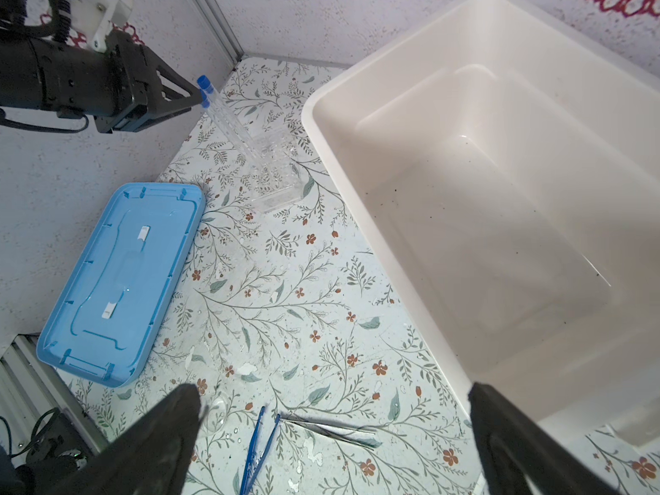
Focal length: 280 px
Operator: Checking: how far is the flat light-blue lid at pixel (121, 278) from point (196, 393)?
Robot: ~543mm
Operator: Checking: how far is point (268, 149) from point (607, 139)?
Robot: ~473mm
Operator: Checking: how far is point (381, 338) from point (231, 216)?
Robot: ~323mm
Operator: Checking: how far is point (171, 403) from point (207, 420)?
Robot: ~372mm
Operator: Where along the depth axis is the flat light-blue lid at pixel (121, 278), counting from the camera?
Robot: ~525mm
